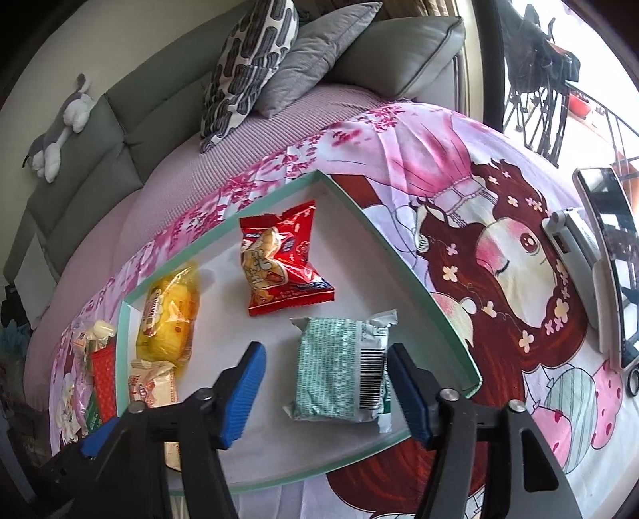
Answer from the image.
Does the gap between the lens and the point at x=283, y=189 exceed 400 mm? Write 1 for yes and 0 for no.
0
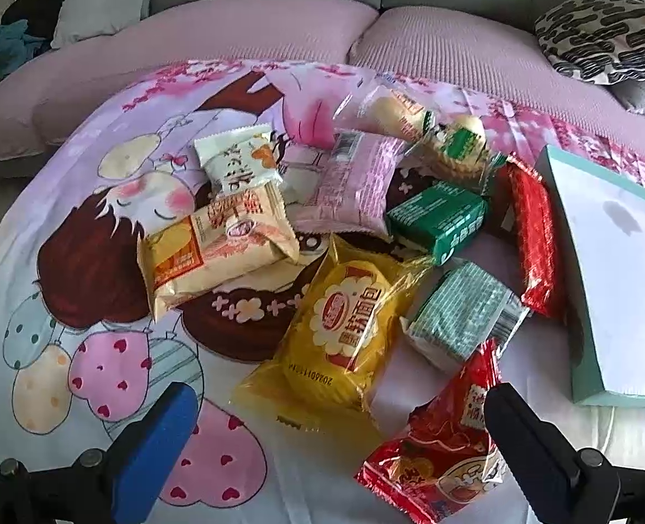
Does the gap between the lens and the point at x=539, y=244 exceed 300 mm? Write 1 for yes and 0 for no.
0
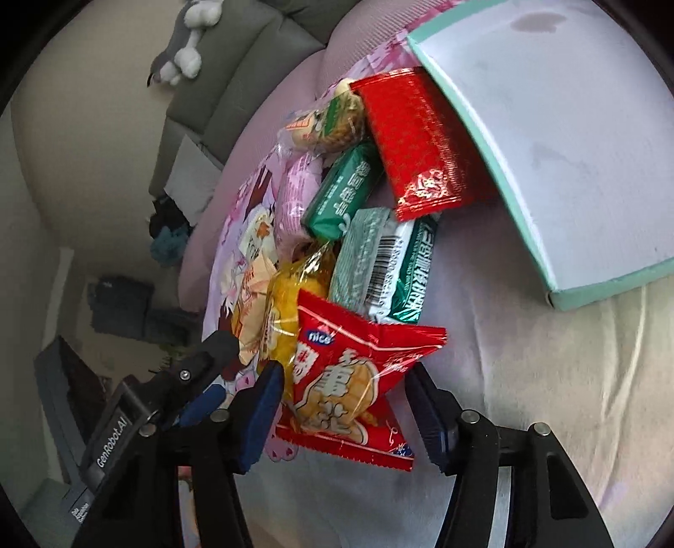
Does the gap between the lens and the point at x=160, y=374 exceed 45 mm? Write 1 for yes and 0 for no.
1
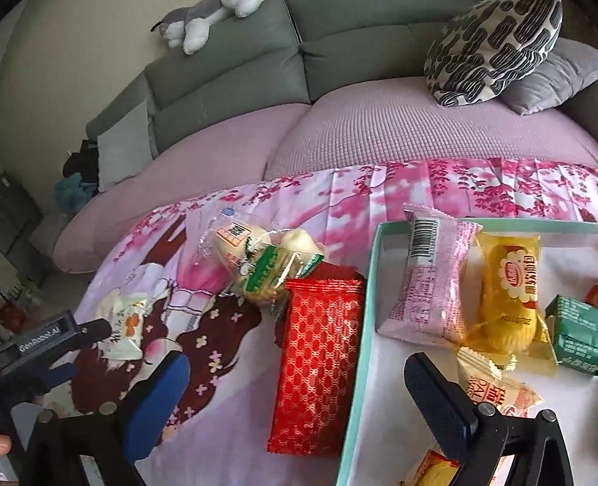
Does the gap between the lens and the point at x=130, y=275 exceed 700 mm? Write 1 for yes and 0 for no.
0
